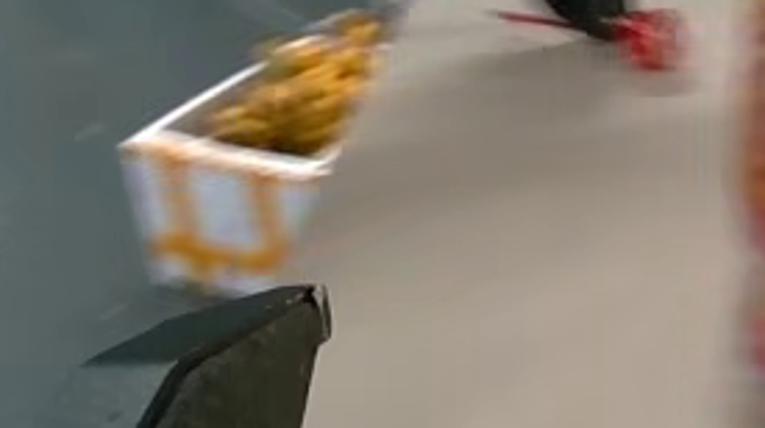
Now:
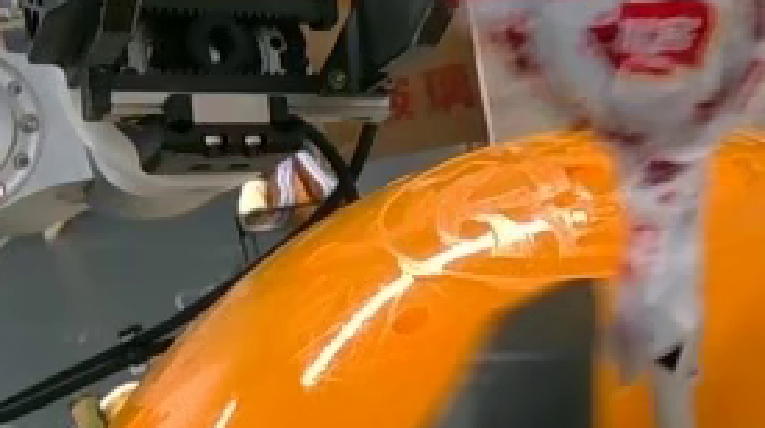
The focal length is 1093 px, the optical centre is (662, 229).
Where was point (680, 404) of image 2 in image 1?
out of view
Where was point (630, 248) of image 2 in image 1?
out of view
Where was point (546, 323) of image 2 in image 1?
on the gripper
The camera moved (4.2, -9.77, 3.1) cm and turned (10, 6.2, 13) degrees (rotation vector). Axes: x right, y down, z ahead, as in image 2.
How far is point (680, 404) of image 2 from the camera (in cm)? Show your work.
In image 1: out of view, so can't triangulate
Depth ≈ 9.2 cm
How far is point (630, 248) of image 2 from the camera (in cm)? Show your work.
In image 1: out of view, so can't triangulate
Depth ≈ 9.0 cm
